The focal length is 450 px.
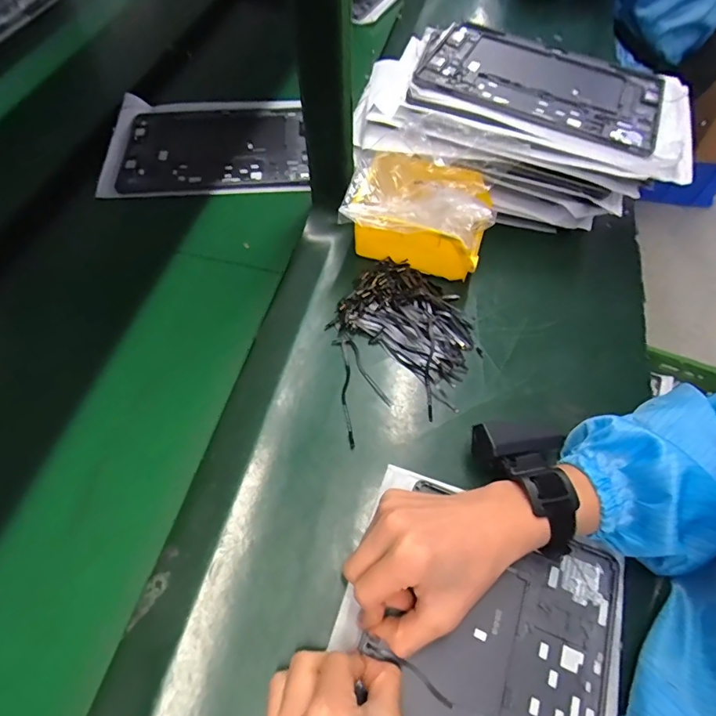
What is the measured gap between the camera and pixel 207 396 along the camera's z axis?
17.00 inches

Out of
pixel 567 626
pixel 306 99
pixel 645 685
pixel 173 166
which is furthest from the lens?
pixel 173 166

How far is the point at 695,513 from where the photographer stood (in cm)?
31.8

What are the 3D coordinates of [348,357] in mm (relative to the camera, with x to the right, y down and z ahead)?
(-9, 0, 446)

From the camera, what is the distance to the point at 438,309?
467 millimetres

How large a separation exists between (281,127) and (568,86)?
36.7cm

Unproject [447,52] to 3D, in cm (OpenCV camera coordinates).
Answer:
(10.3, -35.0, 51.7)

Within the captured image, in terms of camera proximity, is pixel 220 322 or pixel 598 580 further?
pixel 220 322

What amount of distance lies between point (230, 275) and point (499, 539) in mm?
366

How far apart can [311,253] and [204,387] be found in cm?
19.3

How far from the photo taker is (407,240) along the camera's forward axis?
1.532ft

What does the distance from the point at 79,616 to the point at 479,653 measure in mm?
305

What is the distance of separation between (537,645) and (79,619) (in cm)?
34.7

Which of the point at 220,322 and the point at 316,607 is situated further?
the point at 220,322

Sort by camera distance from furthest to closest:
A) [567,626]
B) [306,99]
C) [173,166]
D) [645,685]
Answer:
[173,166] → [306,99] → [567,626] → [645,685]

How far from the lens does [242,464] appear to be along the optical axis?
0.390 metres

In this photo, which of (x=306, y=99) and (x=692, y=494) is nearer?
(x=692, y=494)

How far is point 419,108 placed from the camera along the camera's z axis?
461 mm

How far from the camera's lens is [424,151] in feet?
1.475

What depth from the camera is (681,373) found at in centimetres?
102.1

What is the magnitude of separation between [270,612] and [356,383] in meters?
0.201

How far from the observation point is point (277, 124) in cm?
64.0

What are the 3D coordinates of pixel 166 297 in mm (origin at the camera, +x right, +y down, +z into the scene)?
(-195, -62, 459)
